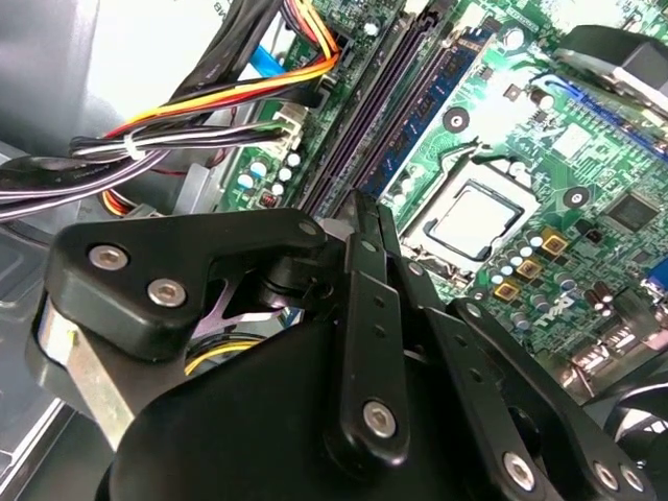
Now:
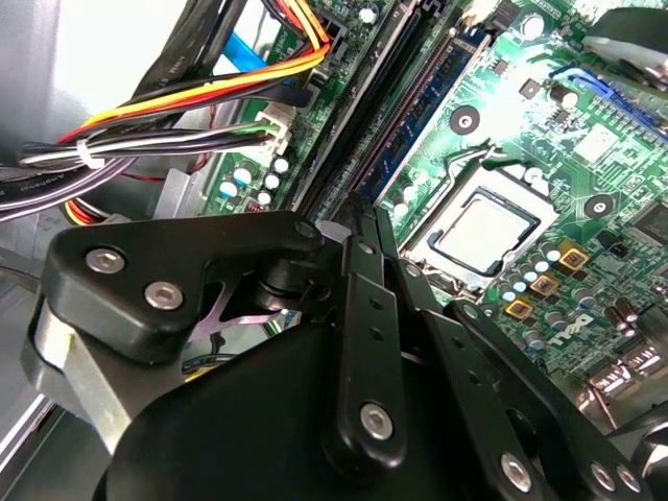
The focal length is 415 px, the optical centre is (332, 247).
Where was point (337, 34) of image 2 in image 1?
[345, 45]
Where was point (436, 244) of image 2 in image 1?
[431, 232]
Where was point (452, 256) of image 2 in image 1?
[446, 242]
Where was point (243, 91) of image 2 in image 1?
[267, 93]
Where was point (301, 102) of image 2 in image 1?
[313, 104]
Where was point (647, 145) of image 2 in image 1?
[617, 142]
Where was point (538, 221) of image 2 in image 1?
[522, 211]
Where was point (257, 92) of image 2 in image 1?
[277, 94]
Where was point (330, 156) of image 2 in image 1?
[337, 151]
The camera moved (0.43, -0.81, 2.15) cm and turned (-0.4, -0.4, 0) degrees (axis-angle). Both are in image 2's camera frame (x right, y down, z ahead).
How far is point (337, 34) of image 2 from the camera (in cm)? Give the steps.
In image 1: (345, 45)
Lens distortion: small
With the camera's turn undone = (345, 45) rotated by (0.4, 0.4, 0) degrees = (348, 41)
Shift in x = 348 - 337 = 11 px
Pixels from centre = 348 - 332 = 16 px
Depth = (focal length · move right - pixels from centre · move ahead) / shift = (415 · 0.43 - 16 · 2.15) / 11 = (178.45 - 34.4) / 11 = 144.05 / 11 = 13.1 cm
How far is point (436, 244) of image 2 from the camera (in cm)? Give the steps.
In image 1: (431, 232)
Lens distortion: small
With the camera's turn undone = (431, 232) rotated by (0.4, 0.4, 0) degrees = (434, 229)
Shift in y = 229 - 244 = -15 px
Pixels from centre = 229 - 247 = -18 px
Depth = (focal length · move down - pixels from centre · move ahead) / shift = (415 · (-0.81) - (-18) · 2.15) / (-15) = (-336.15 - (-38.7)) / (-15) = -297.45 / (-15) = 19.8 cm
